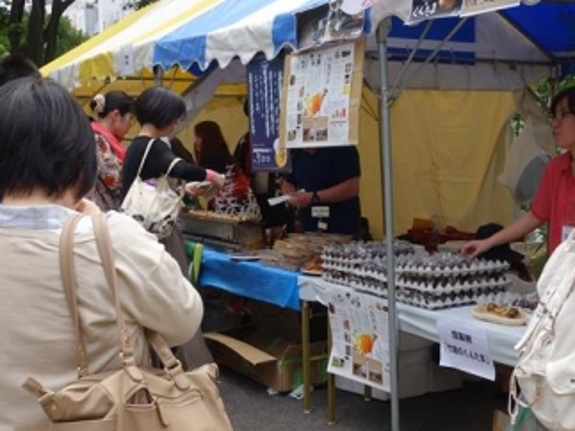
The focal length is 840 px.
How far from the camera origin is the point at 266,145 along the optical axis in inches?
206

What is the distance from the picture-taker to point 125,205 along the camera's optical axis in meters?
4.78

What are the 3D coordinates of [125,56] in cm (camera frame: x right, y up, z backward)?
(-125, 123, -652)

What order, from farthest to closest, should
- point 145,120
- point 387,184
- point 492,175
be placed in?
1. point 492,175
2. point 145,120
3. point 387,184

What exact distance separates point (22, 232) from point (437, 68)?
4.81 m

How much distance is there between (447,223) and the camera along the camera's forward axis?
7.60m

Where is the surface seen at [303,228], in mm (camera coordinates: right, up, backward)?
(117, -95, -6035)

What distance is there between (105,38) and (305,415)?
4.83 meters

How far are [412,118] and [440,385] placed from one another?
10.1 feet

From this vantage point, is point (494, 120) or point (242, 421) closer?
point (242, 421)

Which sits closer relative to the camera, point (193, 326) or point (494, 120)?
point (193, 326)

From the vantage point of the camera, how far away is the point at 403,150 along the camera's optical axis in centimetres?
756

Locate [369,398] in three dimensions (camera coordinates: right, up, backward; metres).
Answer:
(0.51, -1.13, -5.20)

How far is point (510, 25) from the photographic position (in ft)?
19.7

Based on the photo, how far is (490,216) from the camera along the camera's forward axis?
7.37 metres

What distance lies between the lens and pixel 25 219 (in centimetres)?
155

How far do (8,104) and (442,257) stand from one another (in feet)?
9.34

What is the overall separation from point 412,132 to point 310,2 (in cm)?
335

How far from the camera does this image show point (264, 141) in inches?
207

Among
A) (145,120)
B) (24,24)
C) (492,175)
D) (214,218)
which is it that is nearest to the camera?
(145,120)

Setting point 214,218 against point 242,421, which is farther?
point 214,218

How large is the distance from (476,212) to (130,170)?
364 cm

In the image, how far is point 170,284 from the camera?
158cm
